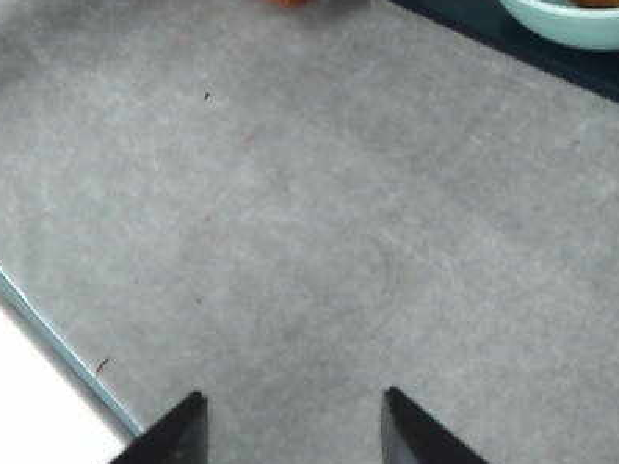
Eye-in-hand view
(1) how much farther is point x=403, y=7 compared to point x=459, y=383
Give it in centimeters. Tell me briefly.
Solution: Point x=403, y=7 is 8.1 cm farther back.
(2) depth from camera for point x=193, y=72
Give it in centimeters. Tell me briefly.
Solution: Around 40.8 cm.
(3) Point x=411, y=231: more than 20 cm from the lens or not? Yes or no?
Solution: Yes
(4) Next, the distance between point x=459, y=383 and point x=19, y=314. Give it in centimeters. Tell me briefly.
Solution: It's about 24.3 cm.
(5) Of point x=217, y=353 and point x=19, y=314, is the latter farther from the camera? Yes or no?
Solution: Yes
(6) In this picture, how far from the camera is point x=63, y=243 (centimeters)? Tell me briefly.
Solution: Around 39.4 cm.
